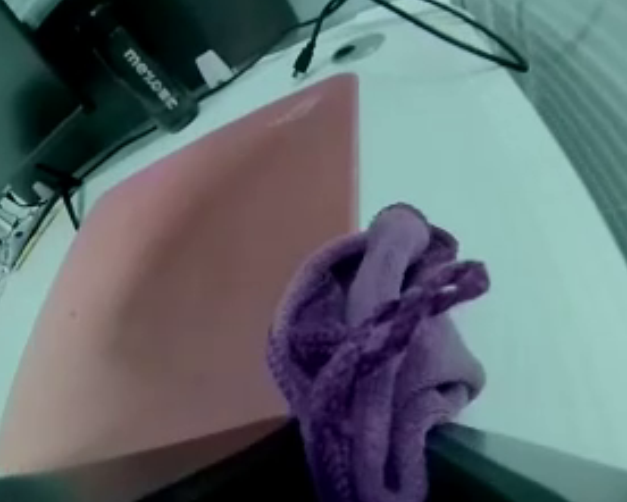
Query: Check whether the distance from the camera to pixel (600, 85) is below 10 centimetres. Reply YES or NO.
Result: NO.
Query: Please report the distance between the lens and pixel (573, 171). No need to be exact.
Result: 16 centimetres.
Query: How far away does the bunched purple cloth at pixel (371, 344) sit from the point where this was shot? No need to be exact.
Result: 9 centimetres.
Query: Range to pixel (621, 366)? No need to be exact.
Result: 10 centimetres.
